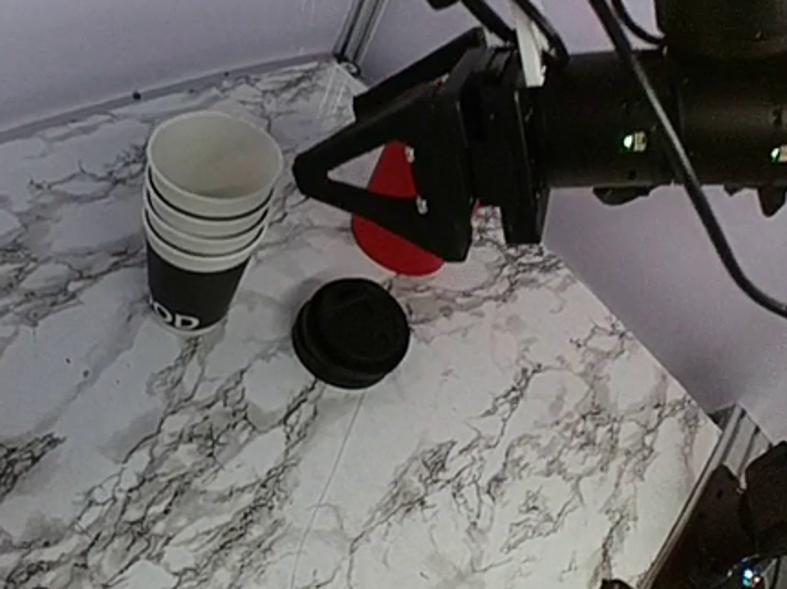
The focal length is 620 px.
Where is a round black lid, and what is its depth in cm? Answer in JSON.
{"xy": [352, 331], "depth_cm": 48.3}
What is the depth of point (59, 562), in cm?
35.2
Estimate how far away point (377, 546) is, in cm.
42.3
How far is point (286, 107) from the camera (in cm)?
71.8
